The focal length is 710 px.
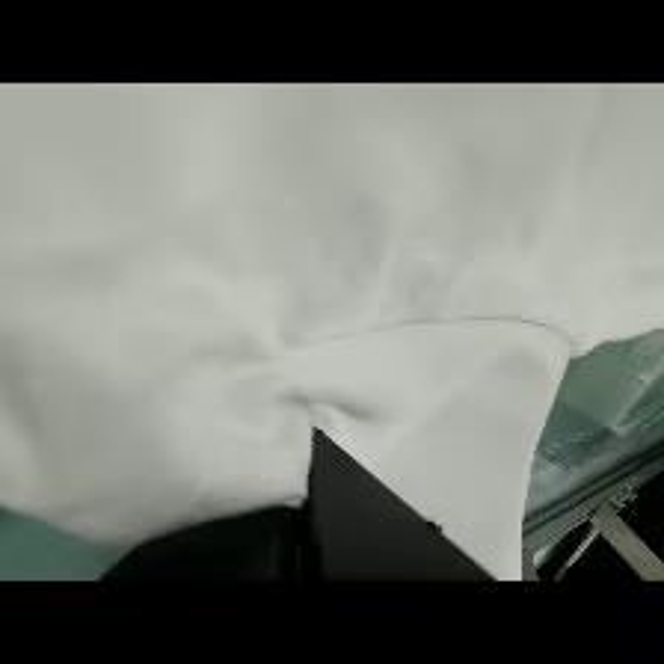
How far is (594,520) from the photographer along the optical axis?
57.8cm

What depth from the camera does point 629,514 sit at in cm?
60.3

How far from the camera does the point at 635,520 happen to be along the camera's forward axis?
23.53 inches

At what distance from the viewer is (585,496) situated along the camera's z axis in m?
0.495
